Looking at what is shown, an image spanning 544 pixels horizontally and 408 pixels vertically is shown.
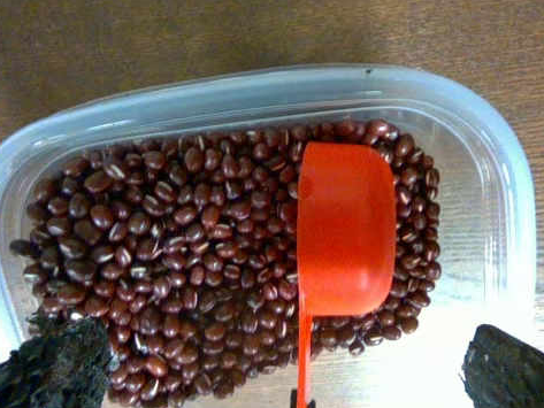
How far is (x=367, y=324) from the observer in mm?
143

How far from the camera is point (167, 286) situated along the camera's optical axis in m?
0.124

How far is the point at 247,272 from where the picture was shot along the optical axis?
5.11 inches

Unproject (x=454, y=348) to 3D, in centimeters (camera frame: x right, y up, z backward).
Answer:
(9.5, -7.5, -18.7)

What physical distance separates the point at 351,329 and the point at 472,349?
57 mm

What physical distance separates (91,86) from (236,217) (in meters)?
0.102

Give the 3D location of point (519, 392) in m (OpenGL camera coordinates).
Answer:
(0.050, -0.038, -0.072)

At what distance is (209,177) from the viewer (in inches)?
4.87

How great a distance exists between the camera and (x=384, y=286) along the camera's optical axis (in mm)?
109

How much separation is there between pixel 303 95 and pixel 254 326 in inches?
3.20

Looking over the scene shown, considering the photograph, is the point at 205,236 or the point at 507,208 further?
the point at 205,236

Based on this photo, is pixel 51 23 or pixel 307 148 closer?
pixel 307 148

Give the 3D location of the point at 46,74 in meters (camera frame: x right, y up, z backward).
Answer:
(-0.101, 0.059, -0.173)

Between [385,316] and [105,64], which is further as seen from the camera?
[105,64]

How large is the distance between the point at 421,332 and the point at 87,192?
0.543 ft

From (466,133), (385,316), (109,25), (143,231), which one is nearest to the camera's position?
(466,133)

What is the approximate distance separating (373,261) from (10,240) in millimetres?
107

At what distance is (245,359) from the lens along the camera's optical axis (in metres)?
0.138

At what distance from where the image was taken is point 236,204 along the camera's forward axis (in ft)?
0.411

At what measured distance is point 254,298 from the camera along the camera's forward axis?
5.17 inches

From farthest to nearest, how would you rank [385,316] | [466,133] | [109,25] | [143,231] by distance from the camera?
1. [109,25]
2. [385,316]
3. [143,231]
4. [466,133]

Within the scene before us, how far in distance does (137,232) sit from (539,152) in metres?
0.173

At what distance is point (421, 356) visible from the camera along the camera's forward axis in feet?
0.622
